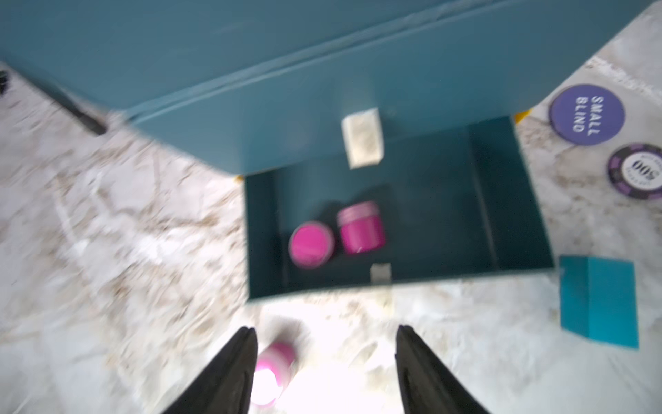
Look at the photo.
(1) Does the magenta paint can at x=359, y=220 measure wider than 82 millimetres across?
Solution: No.
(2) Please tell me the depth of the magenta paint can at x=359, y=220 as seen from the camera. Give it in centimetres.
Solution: Looks like 18.1 centimetres.
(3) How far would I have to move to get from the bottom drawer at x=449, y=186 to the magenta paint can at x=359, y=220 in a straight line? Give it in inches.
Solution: Somewhere around 3.4 inches.
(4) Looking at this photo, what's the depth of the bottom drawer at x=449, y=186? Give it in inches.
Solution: Looks like 7.9 inches.
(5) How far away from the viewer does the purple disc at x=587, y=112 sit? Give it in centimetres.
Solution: The camera is 18.6 centimetres from the purple disc at x=587, y=112.
